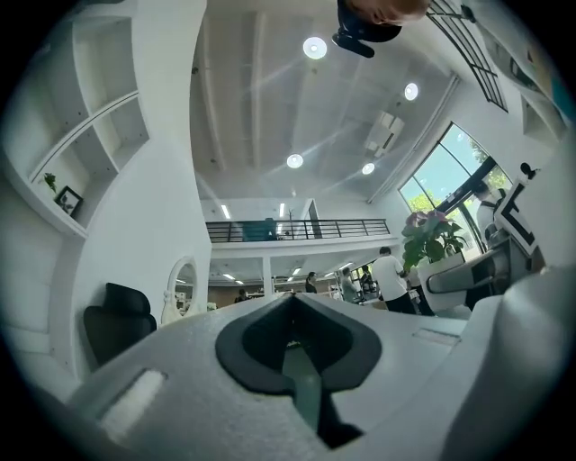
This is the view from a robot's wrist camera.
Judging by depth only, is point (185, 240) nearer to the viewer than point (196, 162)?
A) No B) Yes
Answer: B
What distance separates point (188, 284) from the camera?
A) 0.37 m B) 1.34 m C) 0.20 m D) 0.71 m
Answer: B
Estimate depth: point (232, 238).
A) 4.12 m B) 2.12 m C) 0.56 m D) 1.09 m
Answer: A
